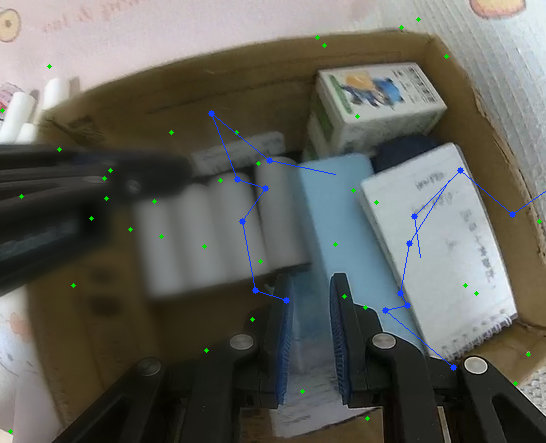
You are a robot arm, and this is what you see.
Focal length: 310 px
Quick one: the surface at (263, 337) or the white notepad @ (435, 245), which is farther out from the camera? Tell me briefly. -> It's the white notepad @ (435, 245).
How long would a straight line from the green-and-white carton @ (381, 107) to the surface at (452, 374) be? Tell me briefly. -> 0.151 meters
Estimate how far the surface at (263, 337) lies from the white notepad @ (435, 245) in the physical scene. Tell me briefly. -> That's roughly 0.119 meters.
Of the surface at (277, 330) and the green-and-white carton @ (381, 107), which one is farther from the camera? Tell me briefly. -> Farther: the green-and-white carton @ (381, 107)
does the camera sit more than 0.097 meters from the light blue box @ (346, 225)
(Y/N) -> Y
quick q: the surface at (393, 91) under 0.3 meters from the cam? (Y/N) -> Y
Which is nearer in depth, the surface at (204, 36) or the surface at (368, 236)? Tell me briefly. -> The surface at (368, 236).
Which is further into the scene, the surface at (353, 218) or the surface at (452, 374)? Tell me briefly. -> That would be the surface at (353, 218).
